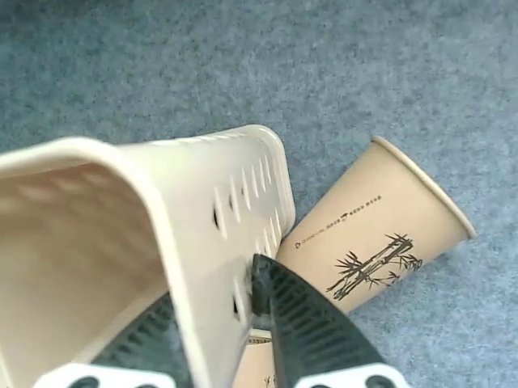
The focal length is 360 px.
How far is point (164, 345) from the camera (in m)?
0.085
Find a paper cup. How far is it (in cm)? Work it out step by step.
Position in the image: (385, 220)
Edge pixels: (326, 193), (413, 270)
Apparent span = sqrt((413 - 326)^2 + (270 - 193)^2) = 116 px
True span ≈ 6.2 cm
Distance = focal length * true span / apparent span = 360 * 6.2 / 116 = 19.2 cm
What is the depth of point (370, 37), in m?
0.236
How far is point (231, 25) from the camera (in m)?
0.245
